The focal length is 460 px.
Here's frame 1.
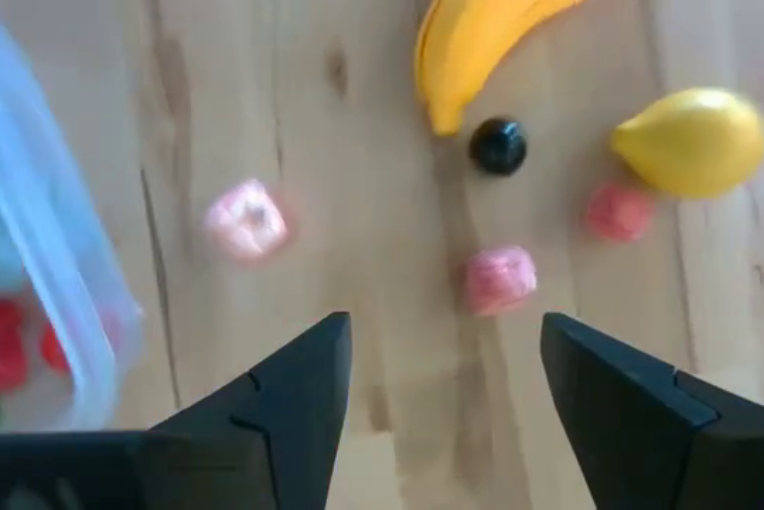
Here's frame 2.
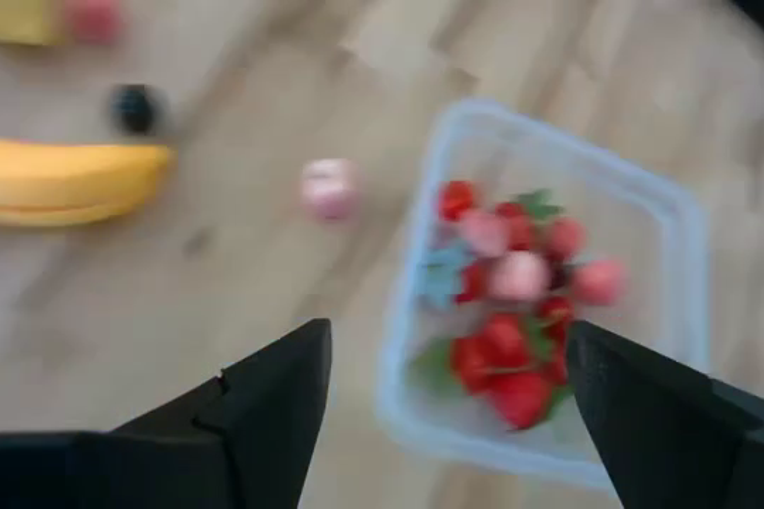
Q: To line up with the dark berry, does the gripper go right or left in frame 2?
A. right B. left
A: B
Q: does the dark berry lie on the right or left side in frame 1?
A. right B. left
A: A
